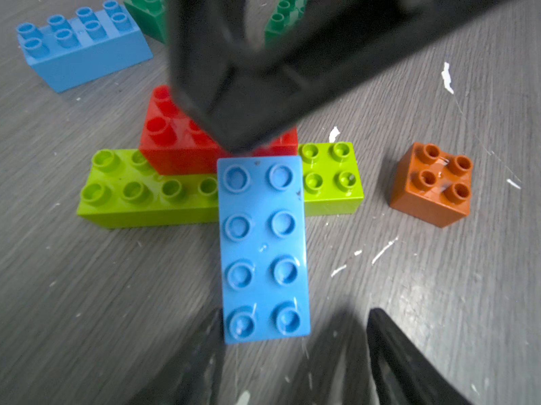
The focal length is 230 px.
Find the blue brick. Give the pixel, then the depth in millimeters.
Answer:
[263,248], 84 millimeters

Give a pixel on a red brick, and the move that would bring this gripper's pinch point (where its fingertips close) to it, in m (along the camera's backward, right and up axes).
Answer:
(173, 140), offset (0.004, -0.048, 0.070)

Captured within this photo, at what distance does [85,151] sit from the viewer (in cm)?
14.0

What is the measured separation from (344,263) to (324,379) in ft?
0.150

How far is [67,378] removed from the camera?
0.322ft

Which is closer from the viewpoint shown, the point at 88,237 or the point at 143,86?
the point at 88,237

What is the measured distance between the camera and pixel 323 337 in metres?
0.099

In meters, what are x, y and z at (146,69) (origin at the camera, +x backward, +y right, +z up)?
(-0.168, -0.087, 0.089)

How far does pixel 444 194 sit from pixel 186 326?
13.4 cm

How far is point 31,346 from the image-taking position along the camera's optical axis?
0.103 m

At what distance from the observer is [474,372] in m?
0.092

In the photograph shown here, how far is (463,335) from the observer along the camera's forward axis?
97 mm

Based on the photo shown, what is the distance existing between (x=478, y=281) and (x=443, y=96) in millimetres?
126

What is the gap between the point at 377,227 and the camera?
11.9 cm

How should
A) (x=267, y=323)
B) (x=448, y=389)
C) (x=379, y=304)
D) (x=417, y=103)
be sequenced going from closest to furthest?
(x=448, y=389) → (x=267, y=323) → (x=379, y=304) → (x=417, y=103)

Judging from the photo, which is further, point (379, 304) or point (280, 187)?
point (379, 304)

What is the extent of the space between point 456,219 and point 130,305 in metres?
0.159

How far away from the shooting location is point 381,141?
0.141 m

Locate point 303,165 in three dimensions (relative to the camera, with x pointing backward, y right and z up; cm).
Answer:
(-10.9, 1.7, 1.7)

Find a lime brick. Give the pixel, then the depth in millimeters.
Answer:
(145,196), 104 millimeters
